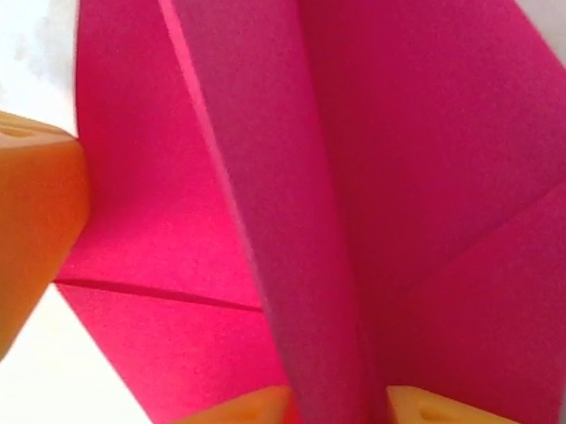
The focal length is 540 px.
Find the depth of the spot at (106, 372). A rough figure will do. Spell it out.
Sixteen centimetres.

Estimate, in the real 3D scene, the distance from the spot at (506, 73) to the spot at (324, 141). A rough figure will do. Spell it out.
Three centimetres.

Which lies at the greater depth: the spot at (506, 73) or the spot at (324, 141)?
The spot at (324, 141).

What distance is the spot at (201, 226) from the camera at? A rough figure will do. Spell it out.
Thirteen centimetres.

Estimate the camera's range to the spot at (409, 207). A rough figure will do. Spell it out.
Nine centimetres.

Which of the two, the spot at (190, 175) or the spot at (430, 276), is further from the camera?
The spot at (190, 175).

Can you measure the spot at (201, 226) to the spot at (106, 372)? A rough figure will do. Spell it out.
Seven centimetres.

